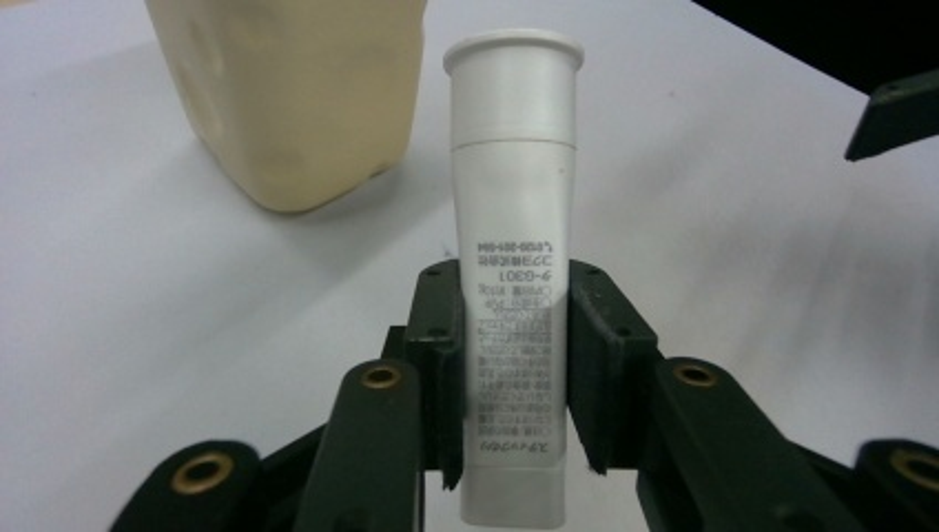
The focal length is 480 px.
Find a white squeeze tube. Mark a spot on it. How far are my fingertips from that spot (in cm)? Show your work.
Where the fingertips would meet: pixel (510, 298), depth: about 11.4 cm
White squeeze tube: pixel (512, 67), depth: about 7.5 cm
Forward = object depth - fingertip depth = 7.5 - 11.4 = -3.9 cm
Right of the fingertips: about -0.3 cm
Down from the fingertips: about -3.8 cm
Straight-line distance = sqrt(forward^2 + right^2 + down^2) = sqrt((-3.9)^2 + (-0.3)^2 + (-3.8)^2) = 5.5 cm
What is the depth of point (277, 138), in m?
0.17
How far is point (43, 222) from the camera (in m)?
0.19
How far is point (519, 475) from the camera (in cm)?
7.9
